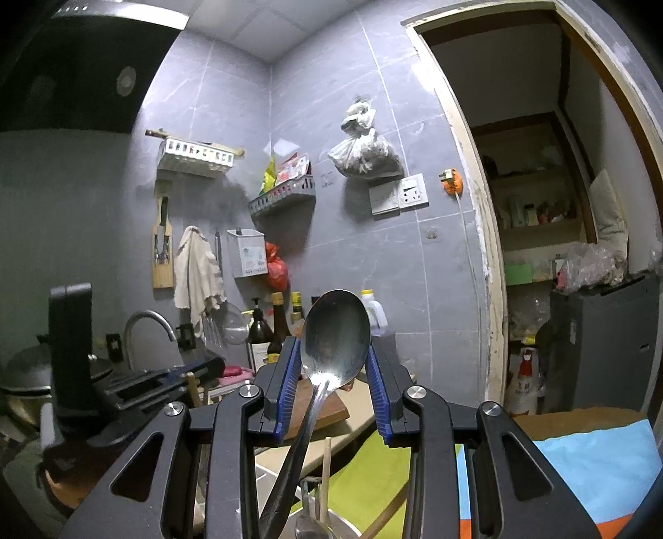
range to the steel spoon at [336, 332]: 11.4cm.
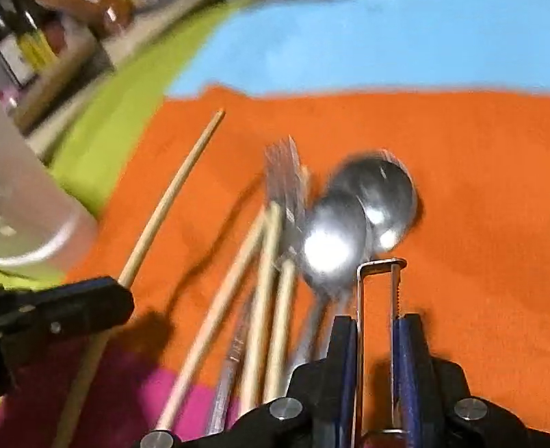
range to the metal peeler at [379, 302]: 16.5cm.
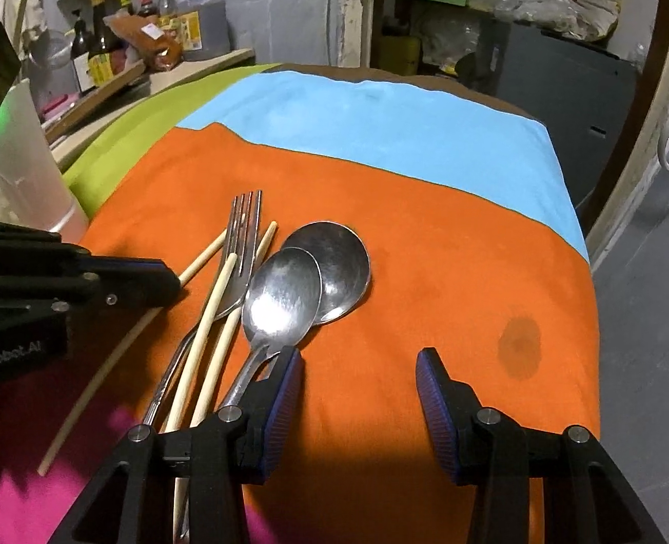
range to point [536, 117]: 75.3cm.
